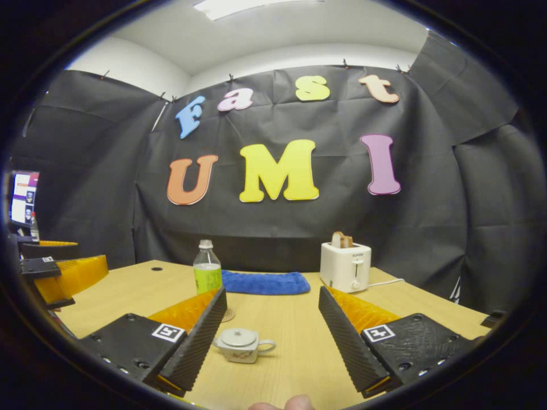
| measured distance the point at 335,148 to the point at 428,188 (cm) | 48.3 |
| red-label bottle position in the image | No red-label bottle in this image. |
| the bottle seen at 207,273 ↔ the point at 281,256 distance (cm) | 46.5 |
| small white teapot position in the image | 241,344 |
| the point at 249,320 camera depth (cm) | 34.9 |
